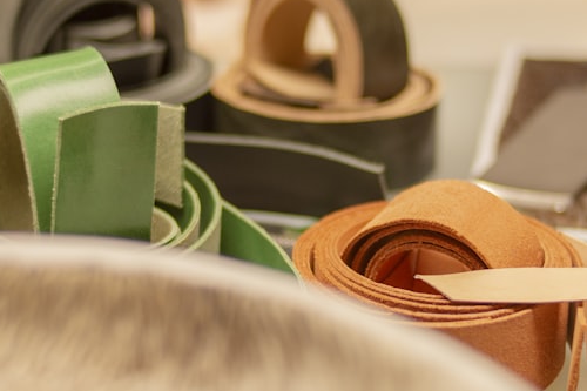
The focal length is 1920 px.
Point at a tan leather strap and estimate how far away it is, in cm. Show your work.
Location: (445, 244)
Edge pixels: (318, 221), (567, 315)
Apparent size = √((567 - 318)² + (315 - 221)²) = 266 px
Real size ≈ 10.0 cm
Depth = focal length × real size / apparent size = 1920 × 10.0 / 266 = 72.2 cm
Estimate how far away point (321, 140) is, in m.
0.858
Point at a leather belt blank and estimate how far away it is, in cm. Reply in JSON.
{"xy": [87, 167], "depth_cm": 66.6}
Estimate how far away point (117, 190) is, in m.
0.680
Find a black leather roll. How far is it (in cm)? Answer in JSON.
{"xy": [88, 13], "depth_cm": 90.3}
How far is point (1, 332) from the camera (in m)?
0.519
